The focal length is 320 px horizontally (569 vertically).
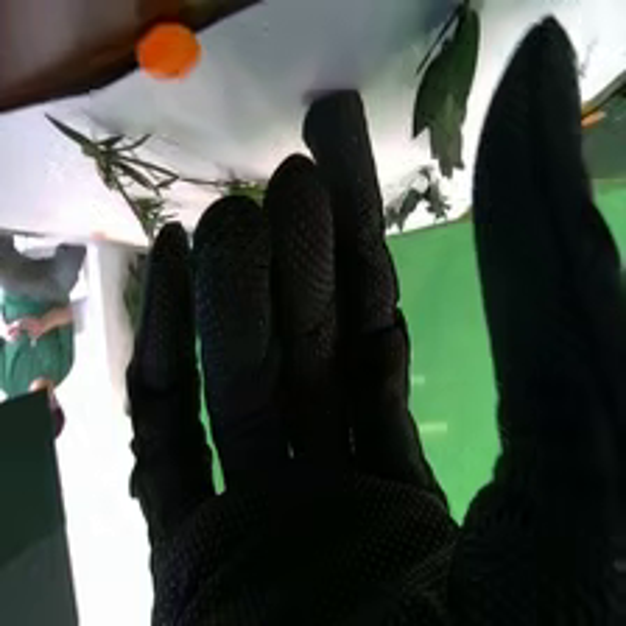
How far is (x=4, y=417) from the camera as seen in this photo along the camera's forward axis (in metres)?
0.497

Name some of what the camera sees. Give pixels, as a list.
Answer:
- green leaf [448,99]
